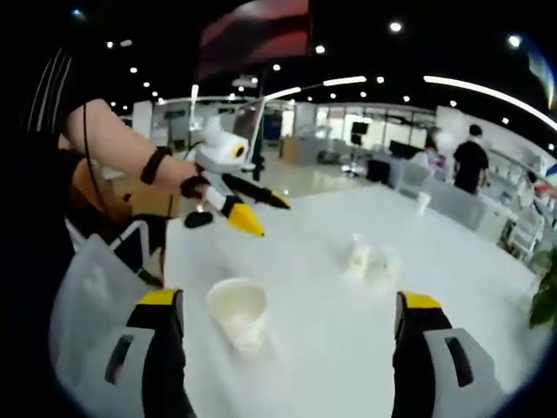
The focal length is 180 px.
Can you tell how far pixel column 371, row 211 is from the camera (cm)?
71.8
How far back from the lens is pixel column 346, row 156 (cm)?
463.3
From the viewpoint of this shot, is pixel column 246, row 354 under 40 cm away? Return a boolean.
True
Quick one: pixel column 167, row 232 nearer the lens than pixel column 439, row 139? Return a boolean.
True
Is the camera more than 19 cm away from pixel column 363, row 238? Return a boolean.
True
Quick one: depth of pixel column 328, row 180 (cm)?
395.4
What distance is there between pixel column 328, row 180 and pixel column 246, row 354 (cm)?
396.7
